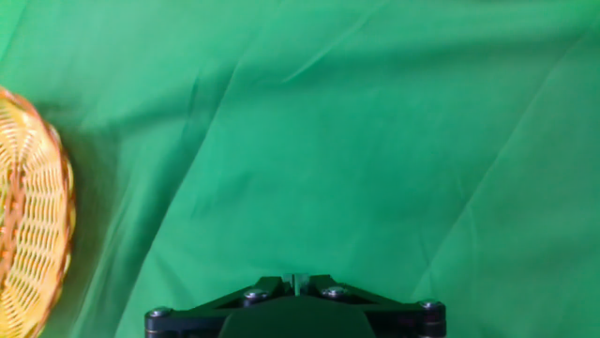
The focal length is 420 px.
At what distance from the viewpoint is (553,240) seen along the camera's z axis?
269mm

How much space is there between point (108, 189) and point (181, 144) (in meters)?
0.07

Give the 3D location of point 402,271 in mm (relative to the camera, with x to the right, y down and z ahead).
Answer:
(67, 72, 286)

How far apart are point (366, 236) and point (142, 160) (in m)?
0.17

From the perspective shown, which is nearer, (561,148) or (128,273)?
(561,148)

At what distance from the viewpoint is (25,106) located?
0.28 metres

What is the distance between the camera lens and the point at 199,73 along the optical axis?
0.988ft

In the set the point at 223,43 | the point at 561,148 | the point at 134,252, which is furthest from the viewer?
the point at 134,252

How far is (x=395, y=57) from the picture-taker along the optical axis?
0.28 metres

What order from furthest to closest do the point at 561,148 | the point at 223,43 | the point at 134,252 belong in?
the point at 134,252 → the point at 223,43 → the point at 561,148

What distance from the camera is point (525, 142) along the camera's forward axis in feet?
0.88

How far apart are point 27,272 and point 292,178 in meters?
0.22

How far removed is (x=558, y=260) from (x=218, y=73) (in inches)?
10.04

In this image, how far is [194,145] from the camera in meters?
0.31

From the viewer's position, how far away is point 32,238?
12.95 inches

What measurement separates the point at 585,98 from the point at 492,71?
5.7 centimetres

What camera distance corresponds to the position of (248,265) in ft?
1.00

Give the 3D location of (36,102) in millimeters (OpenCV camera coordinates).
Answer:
(-204, -48, 325)

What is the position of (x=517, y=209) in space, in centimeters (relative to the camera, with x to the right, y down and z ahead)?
(13.7, 2.8, 27.2)

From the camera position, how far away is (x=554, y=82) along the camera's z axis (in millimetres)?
264

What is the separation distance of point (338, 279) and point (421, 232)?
6.5 cm

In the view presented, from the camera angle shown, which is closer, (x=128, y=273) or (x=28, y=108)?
(x=28, y=108)

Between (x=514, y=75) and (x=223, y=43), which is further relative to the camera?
(x=223, y=43)
